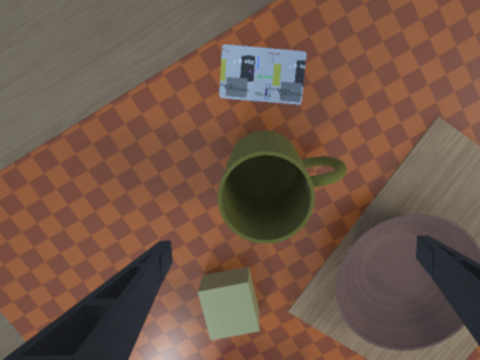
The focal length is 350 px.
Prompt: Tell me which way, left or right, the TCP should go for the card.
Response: left

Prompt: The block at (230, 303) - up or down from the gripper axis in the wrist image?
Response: down

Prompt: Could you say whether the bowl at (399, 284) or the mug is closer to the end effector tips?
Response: mug

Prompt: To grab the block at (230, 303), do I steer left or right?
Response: left

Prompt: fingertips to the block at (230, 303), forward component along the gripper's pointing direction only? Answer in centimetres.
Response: 19.2

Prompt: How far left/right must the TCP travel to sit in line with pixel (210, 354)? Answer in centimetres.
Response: left 8.2

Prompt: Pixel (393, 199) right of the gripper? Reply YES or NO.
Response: YES

